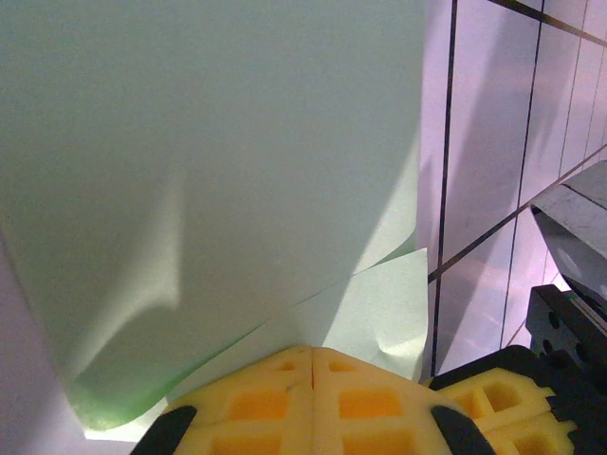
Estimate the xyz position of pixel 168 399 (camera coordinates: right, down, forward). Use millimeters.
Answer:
(-25, 31, 69)

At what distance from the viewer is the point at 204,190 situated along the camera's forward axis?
0.066 meters

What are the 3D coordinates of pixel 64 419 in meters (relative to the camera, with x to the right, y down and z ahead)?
(-0.036, 0.029, 0.057)

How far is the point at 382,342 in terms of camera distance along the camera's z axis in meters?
0.116

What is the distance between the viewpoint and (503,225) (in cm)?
20.0

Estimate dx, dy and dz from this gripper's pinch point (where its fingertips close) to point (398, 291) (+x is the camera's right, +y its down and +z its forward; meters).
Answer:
(0.029, -0.015, 0.022)

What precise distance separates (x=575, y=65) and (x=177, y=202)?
0.991 ft

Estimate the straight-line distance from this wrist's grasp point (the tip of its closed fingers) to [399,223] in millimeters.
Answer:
51

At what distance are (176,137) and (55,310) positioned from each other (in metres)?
0.031

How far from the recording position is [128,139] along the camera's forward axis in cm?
5.6

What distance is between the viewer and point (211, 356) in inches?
2.91

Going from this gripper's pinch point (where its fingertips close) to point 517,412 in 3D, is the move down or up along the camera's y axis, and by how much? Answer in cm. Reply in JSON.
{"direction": "down", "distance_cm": 2.5}

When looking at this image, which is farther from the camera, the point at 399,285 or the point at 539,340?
the point at 539,340

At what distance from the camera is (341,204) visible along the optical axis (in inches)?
3.70

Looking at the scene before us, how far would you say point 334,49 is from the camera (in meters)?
0.084

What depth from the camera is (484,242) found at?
0.597 feet

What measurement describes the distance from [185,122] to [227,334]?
4.2 centimetres

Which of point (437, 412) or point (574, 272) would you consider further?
point (574, 272)

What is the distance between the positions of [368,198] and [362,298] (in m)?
0.028

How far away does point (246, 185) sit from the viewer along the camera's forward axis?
0.072 m

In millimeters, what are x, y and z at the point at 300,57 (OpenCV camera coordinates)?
(0, -36, 77)

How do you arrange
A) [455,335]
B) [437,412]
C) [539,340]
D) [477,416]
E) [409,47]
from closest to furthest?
[437,412] → [409,47] → [477,416] → [539,340] → [455,335]

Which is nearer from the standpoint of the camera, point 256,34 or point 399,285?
point 256,34

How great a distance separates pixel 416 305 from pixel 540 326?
70 mm

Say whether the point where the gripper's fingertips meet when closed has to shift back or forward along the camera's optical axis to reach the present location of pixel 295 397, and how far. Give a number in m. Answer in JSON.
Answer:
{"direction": "back", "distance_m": 0.026}

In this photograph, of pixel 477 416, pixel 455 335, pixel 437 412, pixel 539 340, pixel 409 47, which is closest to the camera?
pixel 437 412
